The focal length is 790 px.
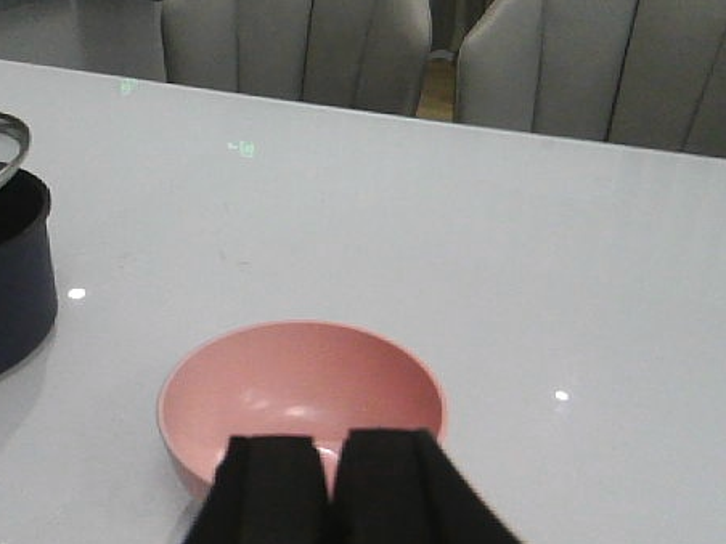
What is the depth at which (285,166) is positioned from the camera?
30.26 inches

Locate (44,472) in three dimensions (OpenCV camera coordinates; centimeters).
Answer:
(-16.0, 10.1, 38.9)

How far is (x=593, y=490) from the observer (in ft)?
1.344

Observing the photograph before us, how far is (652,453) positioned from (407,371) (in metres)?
0.147

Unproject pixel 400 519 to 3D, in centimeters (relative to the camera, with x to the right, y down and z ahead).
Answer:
(0.4, 2.8, 8.9)

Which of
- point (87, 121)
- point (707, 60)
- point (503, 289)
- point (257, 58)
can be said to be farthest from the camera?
point (257, 58)

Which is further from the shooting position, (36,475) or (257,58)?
(257,58)

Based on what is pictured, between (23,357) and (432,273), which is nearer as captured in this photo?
(23,357)

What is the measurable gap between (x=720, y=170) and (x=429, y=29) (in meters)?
0.565

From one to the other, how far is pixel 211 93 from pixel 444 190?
14.52 inches

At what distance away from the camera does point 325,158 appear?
79.2cm

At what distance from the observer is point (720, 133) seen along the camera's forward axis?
1166 millimetres

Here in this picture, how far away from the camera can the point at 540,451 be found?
0.432 metres

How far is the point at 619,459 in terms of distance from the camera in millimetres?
432

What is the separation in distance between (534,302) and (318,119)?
416mm

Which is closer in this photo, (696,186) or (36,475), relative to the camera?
(36,475)

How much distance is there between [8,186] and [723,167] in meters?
0.676

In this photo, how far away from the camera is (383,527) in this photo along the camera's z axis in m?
0.087

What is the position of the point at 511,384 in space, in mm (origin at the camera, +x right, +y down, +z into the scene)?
(89, 68, 484)

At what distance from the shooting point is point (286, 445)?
0.104 m

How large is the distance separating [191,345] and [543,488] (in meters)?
0.225

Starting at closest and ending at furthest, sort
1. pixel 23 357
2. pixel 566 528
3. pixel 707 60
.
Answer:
pixel 566 528 < pixel 23 357 < pixel 707 60

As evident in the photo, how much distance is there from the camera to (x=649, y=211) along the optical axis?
0.724 meters
